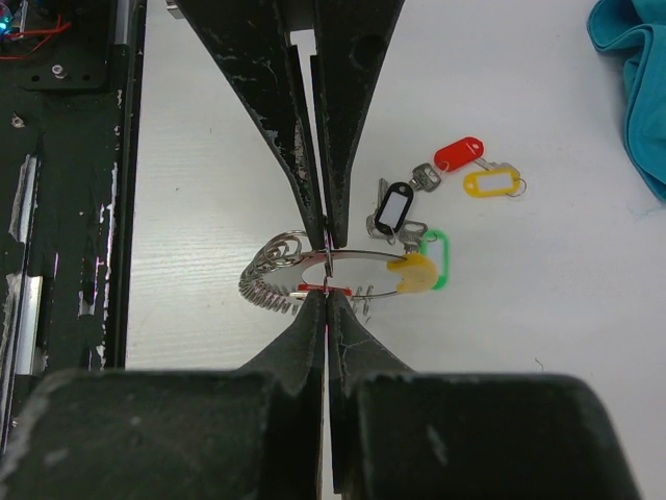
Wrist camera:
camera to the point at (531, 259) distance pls About 329 mm from the camera.
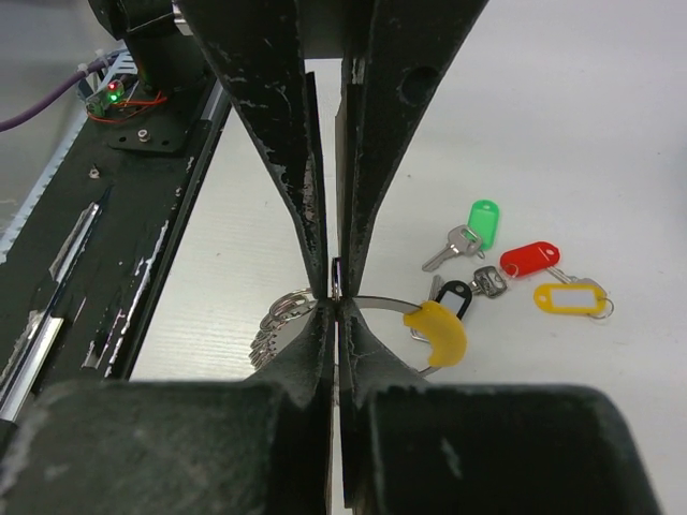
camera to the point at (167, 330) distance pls About 292 mm from the camera.
